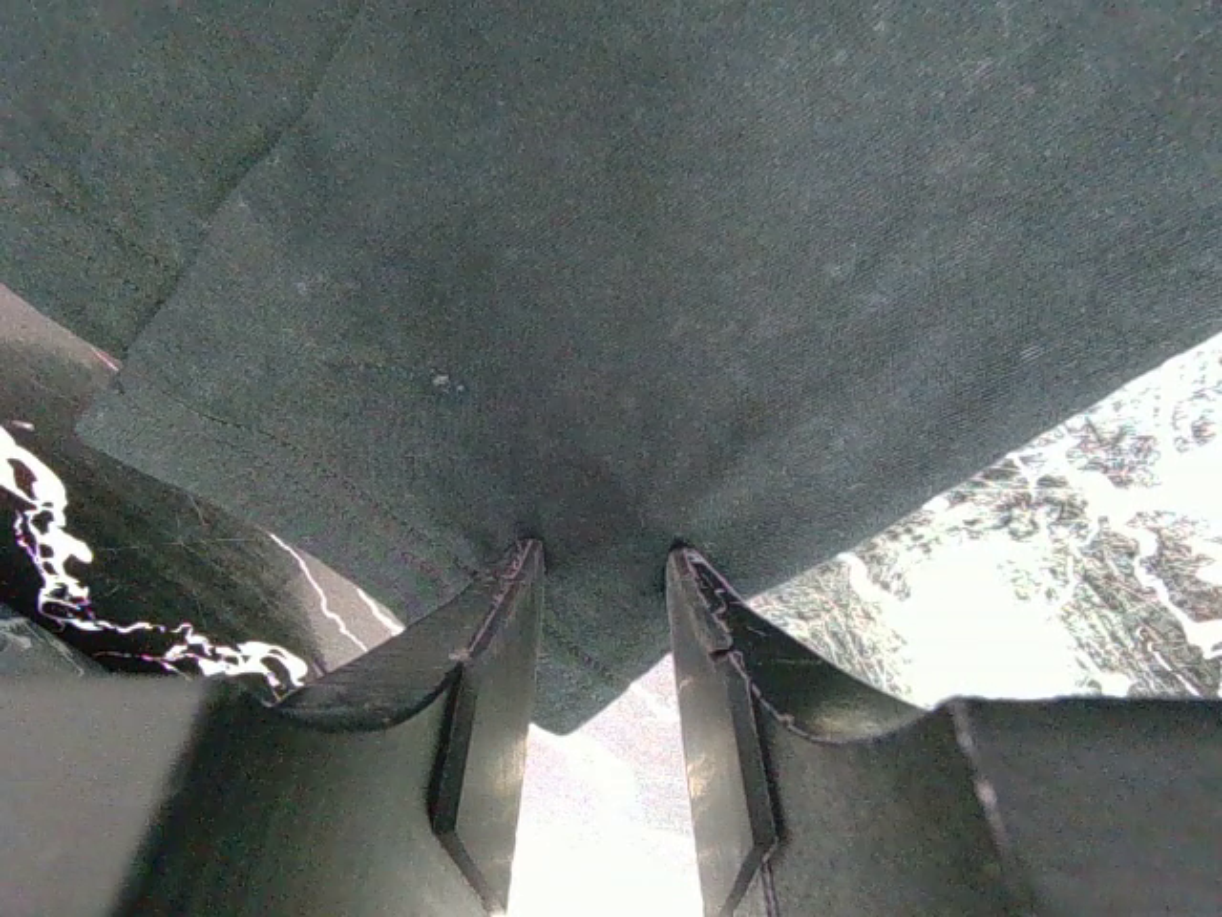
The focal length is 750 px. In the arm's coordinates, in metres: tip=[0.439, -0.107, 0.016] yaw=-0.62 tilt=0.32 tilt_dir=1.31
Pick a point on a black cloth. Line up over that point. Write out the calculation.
Black cloth: pixel (600, 277)
Spot straight below the gripper: (605, 557)
Gap right in the picture ≈ -0.001 m
Gap up in the picture ≈ 0.058 m
Picture right, in the arm's axes = (cos(yaw), sin(yaw)) = (cos(-0.62), sin(-0.62)) = (0.814, -0.581)
Picture up, in the arm's axes = (-sin(yaw), cos(yaw)) = (0.581, 0.814)
Move = gap right · picture right + gap up · picture up = -0.001 · (0.814, -0.581) + 0.058 · (0.581, 0.814) = (0.033, 0.048) m
Target = tip + move = (0.439, -0.107) + (0.033, 0.048) = (0.472, -0.059) m
Length of the move = √(0.033² + 0.048²) = 0.058 m
Lined up already (within 0.02 m)? 0.058 ≥ 0.02, so no
